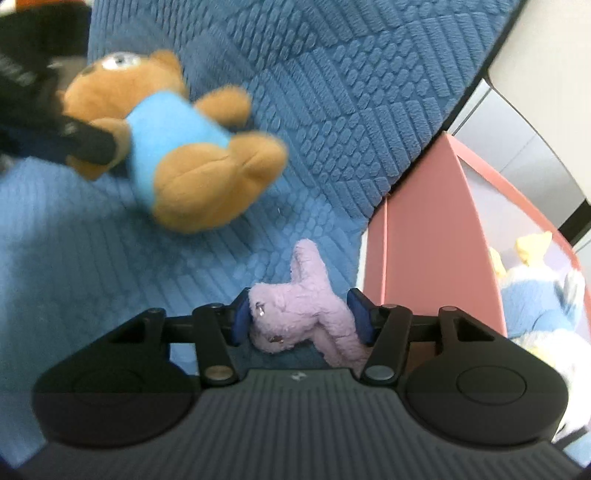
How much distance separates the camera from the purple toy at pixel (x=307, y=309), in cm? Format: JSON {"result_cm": 12.4}
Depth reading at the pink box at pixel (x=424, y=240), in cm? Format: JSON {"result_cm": 17.3}
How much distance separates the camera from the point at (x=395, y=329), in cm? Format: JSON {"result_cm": 8.1}
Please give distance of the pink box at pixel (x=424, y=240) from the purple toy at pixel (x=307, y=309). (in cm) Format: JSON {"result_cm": 10.0}
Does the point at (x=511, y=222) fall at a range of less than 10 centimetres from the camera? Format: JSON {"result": false}
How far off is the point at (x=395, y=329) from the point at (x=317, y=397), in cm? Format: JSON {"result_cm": 4.1}
